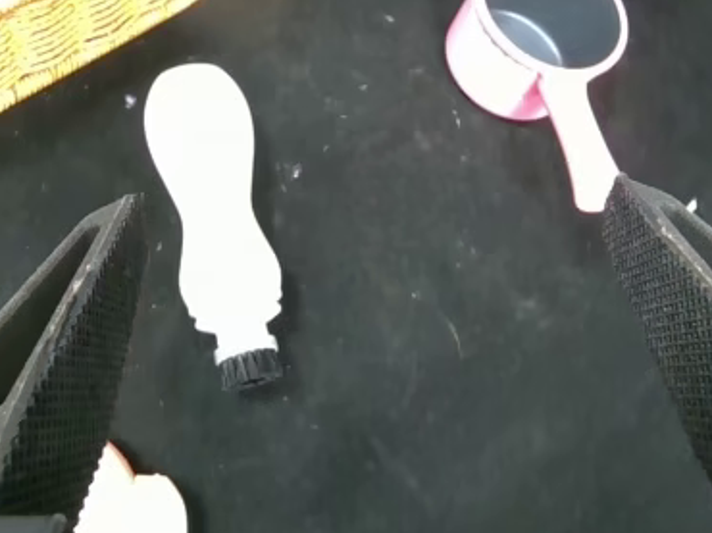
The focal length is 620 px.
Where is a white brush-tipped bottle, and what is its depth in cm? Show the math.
Location: (197, 112)
Edges: (187, 66), (247, 386)
Span in pixels = sqrt((247 - 187)^2 + (386 - 66)^2) = 326 px
Physical span ≈ 14.6 cm
Depth = focal length * physical span / span in pixels = 620 * 14.6 / 326 = 27.8 cm
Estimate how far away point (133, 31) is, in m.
0.33
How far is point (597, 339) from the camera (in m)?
0.32
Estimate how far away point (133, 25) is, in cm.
32.2
